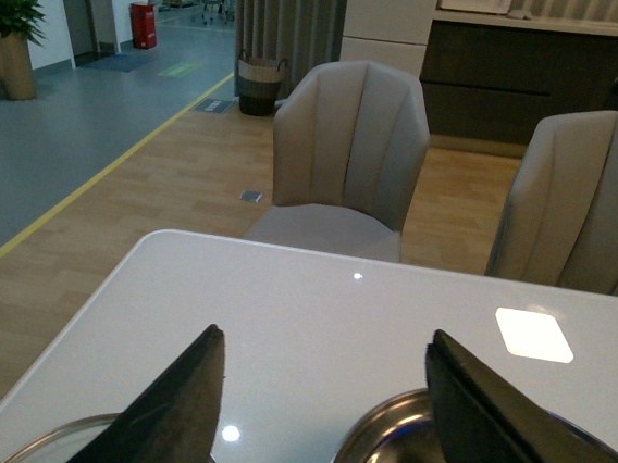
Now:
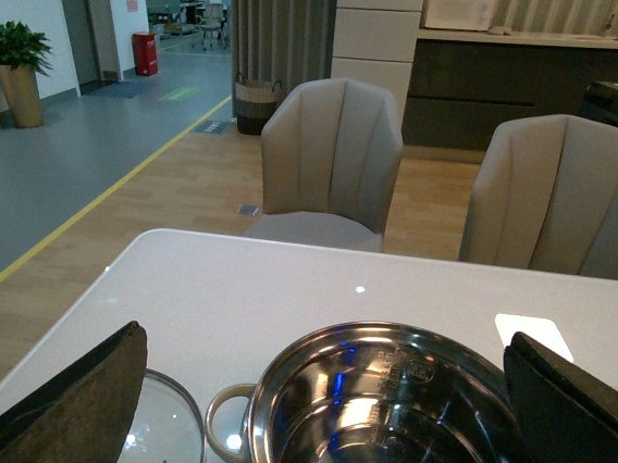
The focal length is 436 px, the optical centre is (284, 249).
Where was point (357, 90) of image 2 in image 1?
[380, 75]
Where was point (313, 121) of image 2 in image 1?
[331, 107]
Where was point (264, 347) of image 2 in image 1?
[297, 386]
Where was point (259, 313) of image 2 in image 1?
[287, 340]
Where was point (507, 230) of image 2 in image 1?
[543, 236]
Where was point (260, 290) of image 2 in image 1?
[287, 310]
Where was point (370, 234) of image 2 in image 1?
[387, 231]
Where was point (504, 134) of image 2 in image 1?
[547, 130]
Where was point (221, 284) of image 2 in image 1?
[241, 301]
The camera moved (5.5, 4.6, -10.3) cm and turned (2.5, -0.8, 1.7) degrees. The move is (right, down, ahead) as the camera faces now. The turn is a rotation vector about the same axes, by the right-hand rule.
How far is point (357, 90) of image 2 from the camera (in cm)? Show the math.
Same point in image 1: (380, 75)
Lens distortion: small
With the camera's turn undone = (380, 75) rotated by (-2.5, 0.8, -1.7) degrees = (380, 93)
Disparity in x = 380 - 357 = 23 px
Pixels from centre = 380 - 284 = 96 px
Depth = (focal length * move right - pixels from centre * move ahead) / disparity = (436 * 5.5 - 96 * (-10.3)) / 23 = (2398 - (-988.8)) / 23 = 3386.8 / 23 = 147.3 cm
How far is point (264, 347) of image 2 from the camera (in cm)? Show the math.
Same point in image 1: (297, 386)
Lens distortion: small
With the camera's turn undone = (297, 386) rotated by (-2.5, 0.8, -1.7) degrees = (308, 407)
Disparity in y = 407 - 347 = 60 px
Pixels from centre = 407 - 249 = 158 px
Depth = (focal length * move down - pixels from centre * move ahead) / disparity = (436 * 4.6 - 158 * (-10.3)) / 60 = (2005.6 - (-1627.4)) / 60 = 3633 / 60 = 60.5 cm
